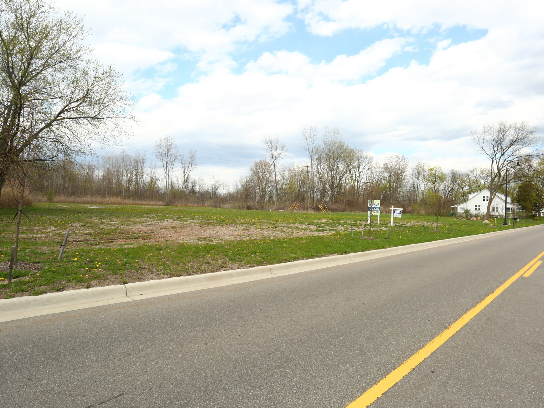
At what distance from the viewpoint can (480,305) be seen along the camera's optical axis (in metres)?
5.39

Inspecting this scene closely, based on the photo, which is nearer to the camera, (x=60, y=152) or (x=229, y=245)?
(x=229, y=245)

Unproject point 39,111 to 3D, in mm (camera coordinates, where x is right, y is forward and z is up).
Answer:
(-9835, 13512, 3932)

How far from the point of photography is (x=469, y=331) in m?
4.22

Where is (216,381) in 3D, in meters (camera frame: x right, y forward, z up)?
(-0.52, 2.98, -1.68)

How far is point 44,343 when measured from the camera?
3779 mm

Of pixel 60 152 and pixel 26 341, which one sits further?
pixel 60 152

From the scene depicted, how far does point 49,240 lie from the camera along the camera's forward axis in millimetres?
10627

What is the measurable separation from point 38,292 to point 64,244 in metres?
2.55

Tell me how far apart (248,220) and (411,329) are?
775 inches

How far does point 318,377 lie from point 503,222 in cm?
4709

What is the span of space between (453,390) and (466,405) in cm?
22

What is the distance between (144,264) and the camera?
7478mm

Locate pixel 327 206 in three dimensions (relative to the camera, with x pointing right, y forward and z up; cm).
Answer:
(997, 5531, -41)

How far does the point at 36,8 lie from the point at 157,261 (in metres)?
22.4

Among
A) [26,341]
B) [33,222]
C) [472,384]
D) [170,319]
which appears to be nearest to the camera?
[472,384]

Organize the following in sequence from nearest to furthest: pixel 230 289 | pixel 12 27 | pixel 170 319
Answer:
pixel 170 319, pixel 230 289, pixel 12 27

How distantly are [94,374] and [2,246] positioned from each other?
28.3 feet

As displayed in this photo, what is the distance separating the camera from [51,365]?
328 cm

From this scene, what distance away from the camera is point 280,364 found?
3.30m

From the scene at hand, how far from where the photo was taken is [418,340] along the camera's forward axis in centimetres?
393

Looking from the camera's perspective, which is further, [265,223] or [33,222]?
[265,223]

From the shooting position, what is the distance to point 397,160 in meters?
68.6
